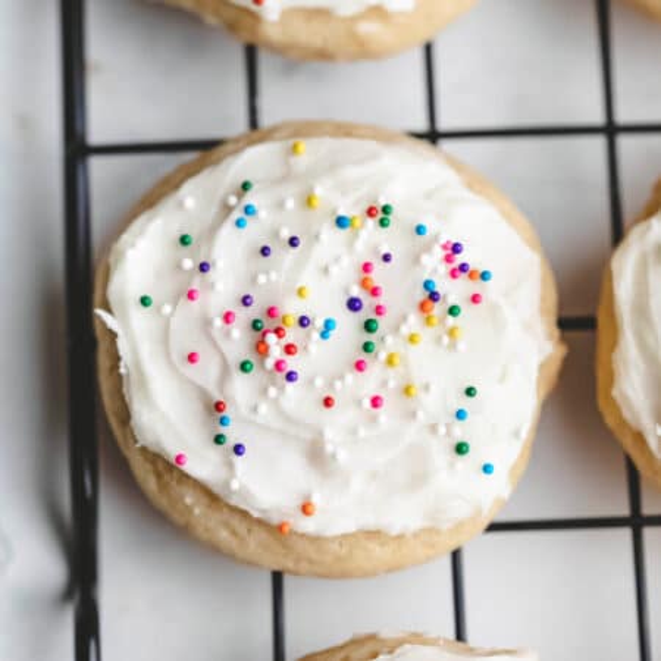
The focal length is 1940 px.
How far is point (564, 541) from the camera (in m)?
0.295
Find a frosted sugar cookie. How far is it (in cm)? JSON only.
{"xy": [325, 347], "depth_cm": 27.4}
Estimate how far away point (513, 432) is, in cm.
27.6
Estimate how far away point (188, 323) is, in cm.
27.4
